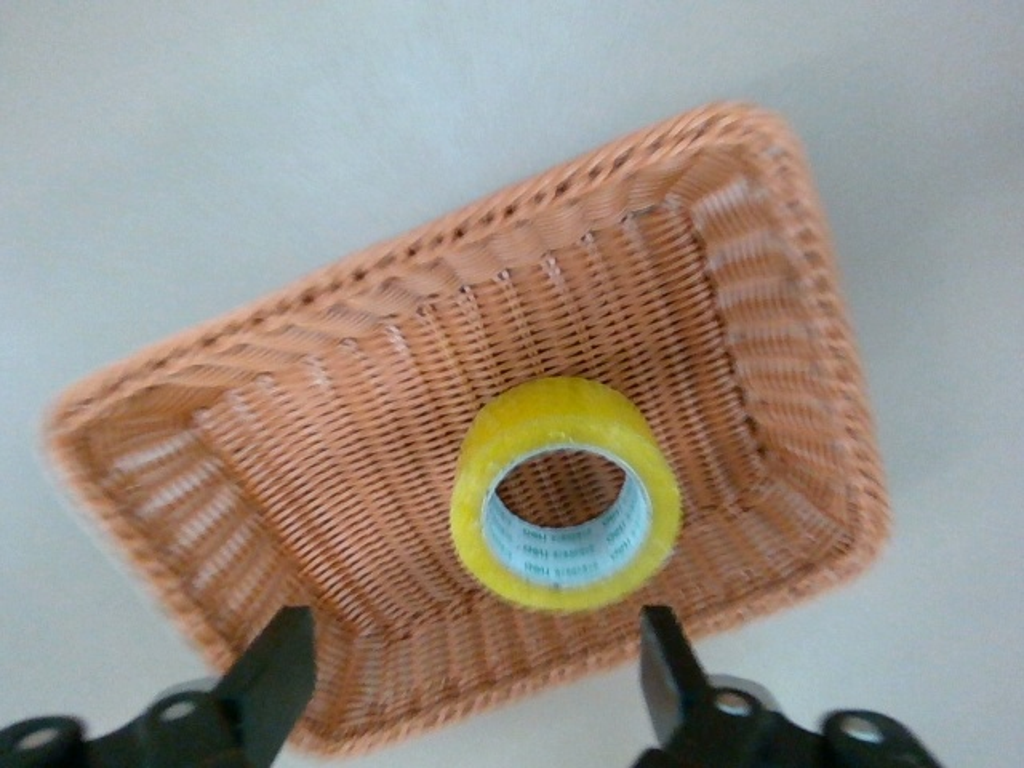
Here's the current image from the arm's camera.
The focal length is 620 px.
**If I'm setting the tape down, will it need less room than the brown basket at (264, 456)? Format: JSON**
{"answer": "yes"}

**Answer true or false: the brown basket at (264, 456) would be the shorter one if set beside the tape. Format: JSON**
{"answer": "false"}

